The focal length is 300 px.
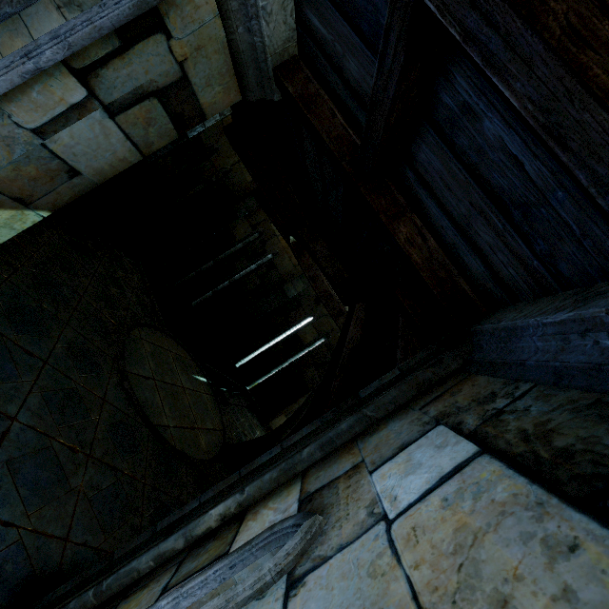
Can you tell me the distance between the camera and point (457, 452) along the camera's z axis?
4.02 feet

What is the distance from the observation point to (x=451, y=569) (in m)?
0.77

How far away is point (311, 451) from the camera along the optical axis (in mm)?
2123

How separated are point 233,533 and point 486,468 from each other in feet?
5.09

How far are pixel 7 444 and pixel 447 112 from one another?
15.2 ft

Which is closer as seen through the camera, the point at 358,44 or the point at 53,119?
the point at 358,44

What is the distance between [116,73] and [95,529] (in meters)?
4.38

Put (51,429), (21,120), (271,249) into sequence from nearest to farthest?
(21,120)
(51,429)
(271,249)

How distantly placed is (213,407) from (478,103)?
312 inches

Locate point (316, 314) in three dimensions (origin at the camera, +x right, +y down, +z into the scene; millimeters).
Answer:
(439, 368, 11227)

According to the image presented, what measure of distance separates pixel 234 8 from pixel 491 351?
3137 millimetres

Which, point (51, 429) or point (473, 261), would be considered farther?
point (51, 429)

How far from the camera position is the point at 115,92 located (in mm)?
2443

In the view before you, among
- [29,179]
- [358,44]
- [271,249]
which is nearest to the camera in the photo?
[358,44]

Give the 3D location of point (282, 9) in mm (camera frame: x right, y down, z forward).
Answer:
(-178, -2348, 2420)

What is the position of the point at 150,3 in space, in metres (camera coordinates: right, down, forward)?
(-1.03, -2.03, 2.05)

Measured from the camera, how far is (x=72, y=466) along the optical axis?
136 inches

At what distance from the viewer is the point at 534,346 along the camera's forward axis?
154 cm

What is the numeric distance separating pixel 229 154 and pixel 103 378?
588cm

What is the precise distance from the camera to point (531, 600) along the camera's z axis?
603 millimetres

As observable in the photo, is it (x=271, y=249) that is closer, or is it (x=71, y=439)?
(x=71, y=439)

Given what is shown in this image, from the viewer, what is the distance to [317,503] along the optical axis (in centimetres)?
154

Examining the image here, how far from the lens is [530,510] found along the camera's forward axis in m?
0.79
